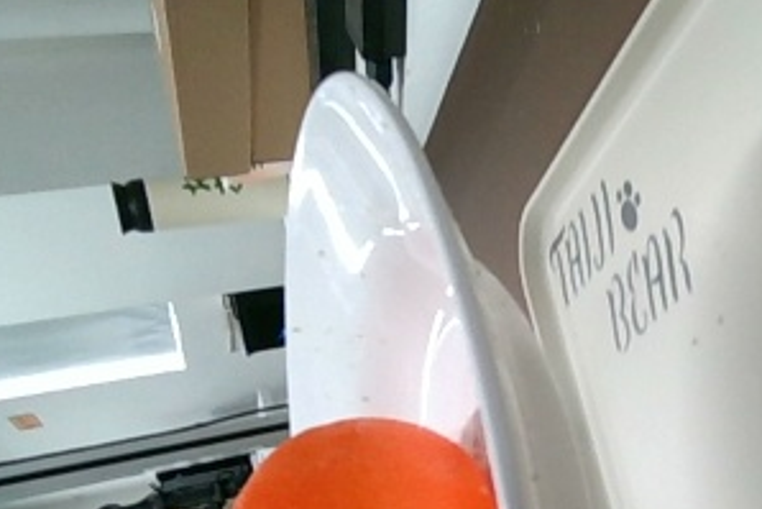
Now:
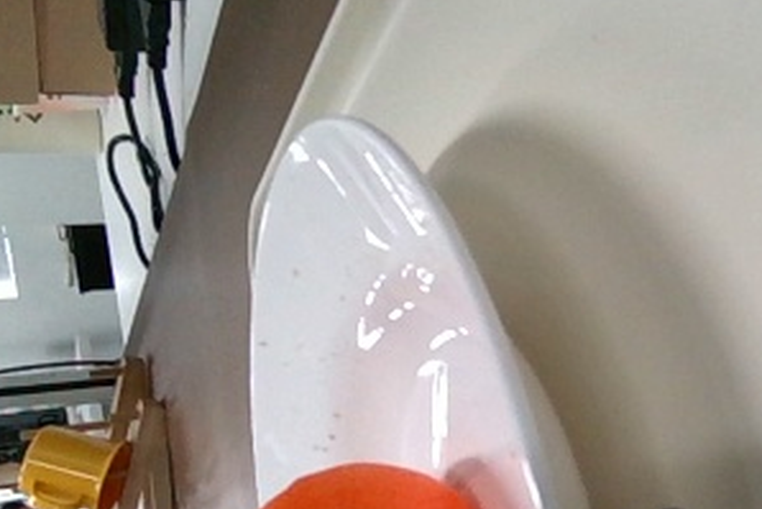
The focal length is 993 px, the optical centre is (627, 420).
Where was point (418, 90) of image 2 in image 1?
[716, 81]
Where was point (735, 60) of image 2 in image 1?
out of view
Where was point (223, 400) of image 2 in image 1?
hidden
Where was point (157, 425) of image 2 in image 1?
hidden
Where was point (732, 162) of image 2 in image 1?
out of view
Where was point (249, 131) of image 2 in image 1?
[498, 156]
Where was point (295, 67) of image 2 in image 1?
[558, 90]
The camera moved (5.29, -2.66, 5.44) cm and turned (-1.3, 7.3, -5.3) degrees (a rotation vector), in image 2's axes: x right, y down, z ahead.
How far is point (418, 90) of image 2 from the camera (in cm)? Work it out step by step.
In image 1: (716, 81)
Lens distortion: small
Without the rotation = (716, 81) rotated by (1.3, -7.3, 5.3) degrees = (622, 61)
Shift in x = 622 − 418 = 204 px
Pixels from centre = 622 − 627 = -5 px
Depth = (focal length × move right − pixels from centre × move ahead) ÷ shift = (993 × 5.29 − (-5) × 5.44) ÷ 204 = (5252.97 − (-27.2)) ÷ 204 = 5280.17 ÷ 204 = 25.9 cm
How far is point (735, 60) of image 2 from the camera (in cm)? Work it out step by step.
In image 1: out of view, so can't triangulate
Estimated depth ≈ 14.8 cm
